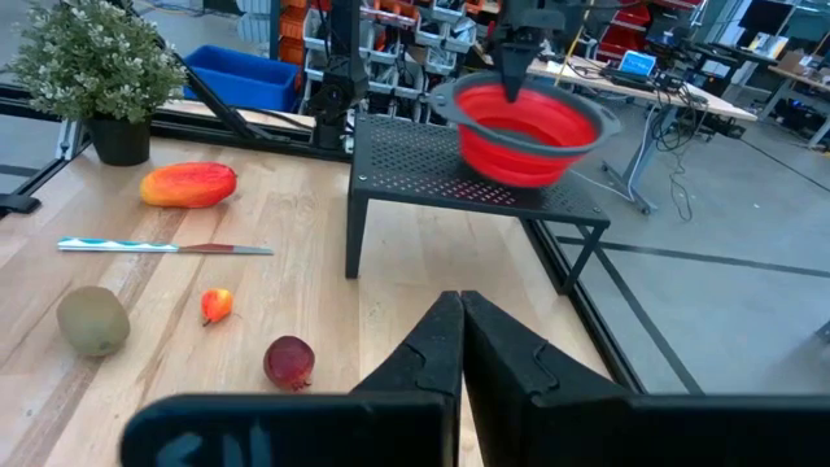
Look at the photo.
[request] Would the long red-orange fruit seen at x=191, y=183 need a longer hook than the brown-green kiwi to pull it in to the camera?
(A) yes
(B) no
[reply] (A) yes
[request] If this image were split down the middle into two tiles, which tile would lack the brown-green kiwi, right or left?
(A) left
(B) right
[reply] (B) right
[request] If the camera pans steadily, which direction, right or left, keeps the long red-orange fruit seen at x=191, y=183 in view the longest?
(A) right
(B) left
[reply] (B) left
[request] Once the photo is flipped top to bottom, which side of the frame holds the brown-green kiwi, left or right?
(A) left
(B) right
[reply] (A) left
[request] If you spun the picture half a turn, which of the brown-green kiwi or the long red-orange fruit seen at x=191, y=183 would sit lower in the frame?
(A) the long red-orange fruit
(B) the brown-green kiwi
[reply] (A) the long red-orange fruit
